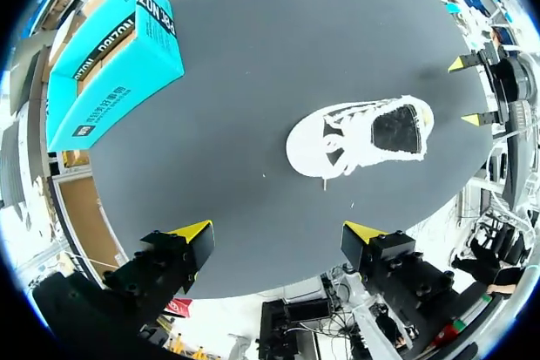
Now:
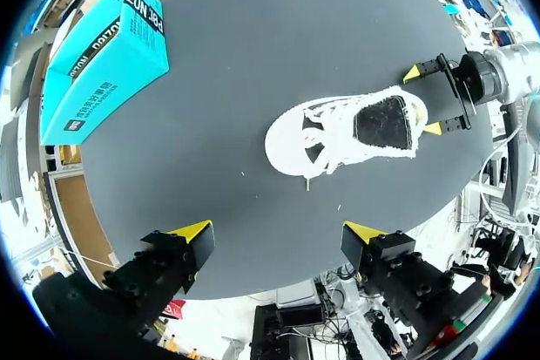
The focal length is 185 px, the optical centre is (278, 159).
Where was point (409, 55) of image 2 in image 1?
[415, 56]
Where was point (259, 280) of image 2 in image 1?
[278, 276]
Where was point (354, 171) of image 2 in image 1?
[369, 172]
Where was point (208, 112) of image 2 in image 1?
[228, 117]
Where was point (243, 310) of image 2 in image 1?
[250, 307]
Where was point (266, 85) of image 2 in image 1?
[285, 91]
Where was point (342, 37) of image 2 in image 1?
[354, 43]
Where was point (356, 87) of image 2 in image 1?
[368, 92]
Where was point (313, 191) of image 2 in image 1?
[329, 191]
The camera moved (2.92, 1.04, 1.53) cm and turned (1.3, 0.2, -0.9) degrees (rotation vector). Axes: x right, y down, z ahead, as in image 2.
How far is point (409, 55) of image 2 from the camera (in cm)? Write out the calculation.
In image 1: (415, 56)
Lens distortion: too large to triangulate
Depth ~ 26.1 cm
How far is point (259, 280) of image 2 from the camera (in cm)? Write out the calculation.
In image 1: (278, 276)
Lens distortion: too large to triangulate
Depth ~ 28.9 cm
